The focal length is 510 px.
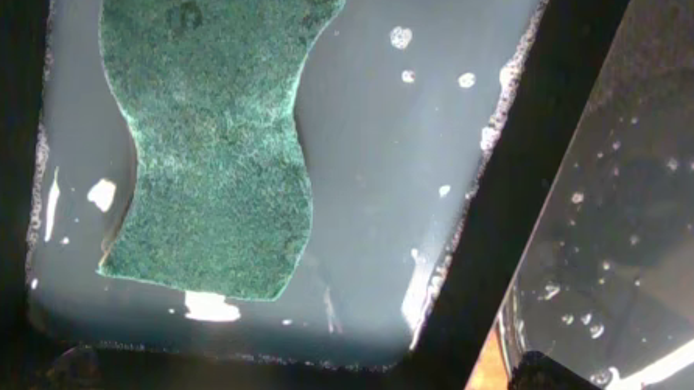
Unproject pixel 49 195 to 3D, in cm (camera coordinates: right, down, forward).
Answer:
(-11.2, 0.0, 18.0)

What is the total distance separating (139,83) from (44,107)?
41mm

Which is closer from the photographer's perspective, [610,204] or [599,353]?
[610,204]

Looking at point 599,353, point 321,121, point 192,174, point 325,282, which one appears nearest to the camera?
point 192,174

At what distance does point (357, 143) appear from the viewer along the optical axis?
0.663 ft

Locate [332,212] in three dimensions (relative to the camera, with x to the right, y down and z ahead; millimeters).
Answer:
(-7, 7, 210)

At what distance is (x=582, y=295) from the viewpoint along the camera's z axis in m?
0.261

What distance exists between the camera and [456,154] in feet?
0.704

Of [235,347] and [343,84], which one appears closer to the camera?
[343,84]

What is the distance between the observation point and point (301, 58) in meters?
0.166

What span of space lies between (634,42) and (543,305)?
0.412 ft

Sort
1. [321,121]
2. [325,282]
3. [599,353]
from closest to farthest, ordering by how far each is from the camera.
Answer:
[321,121] < [325,282] < [599,353]

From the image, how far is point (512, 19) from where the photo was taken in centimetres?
19.9

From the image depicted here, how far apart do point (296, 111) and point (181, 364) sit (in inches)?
4.74

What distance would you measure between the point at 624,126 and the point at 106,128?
21.4 cm

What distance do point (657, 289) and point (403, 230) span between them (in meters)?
0.148

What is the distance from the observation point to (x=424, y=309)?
24.0cm

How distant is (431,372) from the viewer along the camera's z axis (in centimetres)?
23.2

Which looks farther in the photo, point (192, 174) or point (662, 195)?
point (662, 195)

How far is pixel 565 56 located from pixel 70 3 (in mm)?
174

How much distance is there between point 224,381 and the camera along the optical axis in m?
0.212

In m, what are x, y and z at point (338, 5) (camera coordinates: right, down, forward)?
(-0.003, -0.060, 0.160)

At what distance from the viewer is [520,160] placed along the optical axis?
8.01 inches
